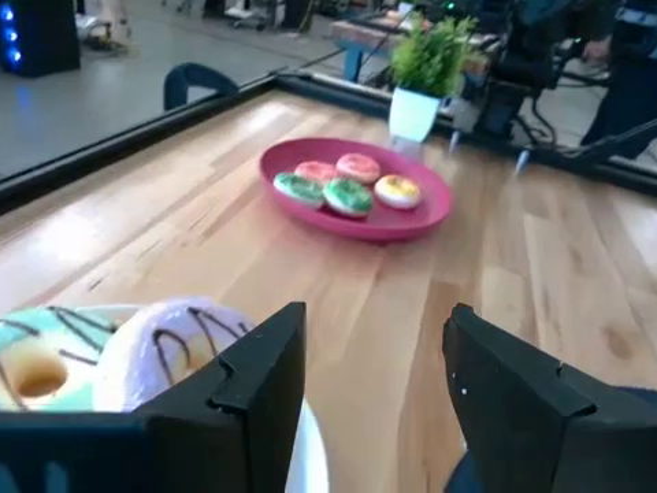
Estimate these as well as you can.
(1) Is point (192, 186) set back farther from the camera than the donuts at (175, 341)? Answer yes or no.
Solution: yes
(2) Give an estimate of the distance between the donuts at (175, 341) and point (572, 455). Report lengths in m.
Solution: about 0.122 m
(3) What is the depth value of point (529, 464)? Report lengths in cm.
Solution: about 6.7 cm
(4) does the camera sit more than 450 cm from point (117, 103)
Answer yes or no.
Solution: no
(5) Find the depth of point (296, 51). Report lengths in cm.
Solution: about 538.8 cm
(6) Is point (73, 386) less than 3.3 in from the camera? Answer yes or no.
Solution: no
